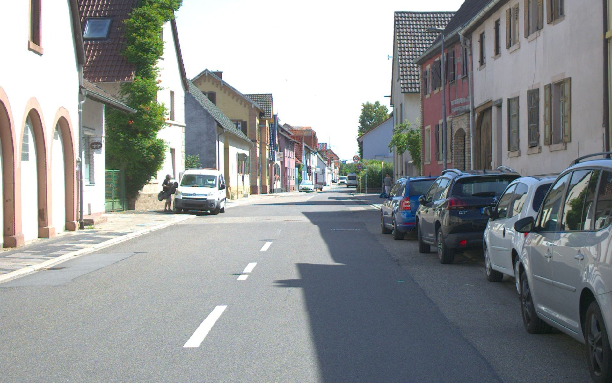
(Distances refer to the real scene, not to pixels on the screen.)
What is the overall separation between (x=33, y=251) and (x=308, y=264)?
21.4 feet

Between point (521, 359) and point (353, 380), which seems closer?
point (353, 380)

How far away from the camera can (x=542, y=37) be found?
26587 millimetres

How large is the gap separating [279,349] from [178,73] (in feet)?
135

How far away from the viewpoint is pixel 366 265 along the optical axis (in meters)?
18.3

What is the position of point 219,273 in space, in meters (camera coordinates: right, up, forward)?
(-1.28, -1.29, 16.60)

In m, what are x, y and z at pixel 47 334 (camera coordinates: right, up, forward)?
(-2.47, -1.40, 10.52)

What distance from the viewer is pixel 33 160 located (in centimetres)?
2451

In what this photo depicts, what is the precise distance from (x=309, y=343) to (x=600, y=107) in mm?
13722

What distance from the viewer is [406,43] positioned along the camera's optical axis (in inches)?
2538

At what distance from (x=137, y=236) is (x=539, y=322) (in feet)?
60.6

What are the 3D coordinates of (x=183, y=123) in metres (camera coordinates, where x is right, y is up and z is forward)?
(-5.62, 2.96, 50.82)

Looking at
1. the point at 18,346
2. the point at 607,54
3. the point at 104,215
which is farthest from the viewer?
the point at 104,215

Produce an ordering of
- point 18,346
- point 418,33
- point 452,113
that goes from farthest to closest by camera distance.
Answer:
point 418,33 > point 452,113 > point 18,346

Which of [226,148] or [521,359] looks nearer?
[521,359]

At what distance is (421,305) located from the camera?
41.5 feet

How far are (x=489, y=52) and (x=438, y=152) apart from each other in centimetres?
1289

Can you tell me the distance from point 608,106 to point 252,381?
595 inches

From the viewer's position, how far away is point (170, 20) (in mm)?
45675

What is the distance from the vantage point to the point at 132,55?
1769 inches

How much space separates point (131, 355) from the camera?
360 inches

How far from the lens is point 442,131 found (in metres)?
44.1

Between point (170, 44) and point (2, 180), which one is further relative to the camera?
point (170, 44)
